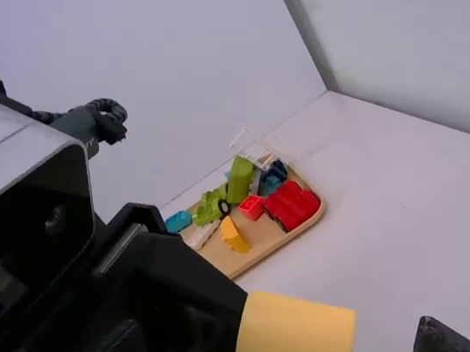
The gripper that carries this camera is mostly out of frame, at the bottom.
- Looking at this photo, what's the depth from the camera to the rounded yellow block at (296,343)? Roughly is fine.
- Roughly 4 inches
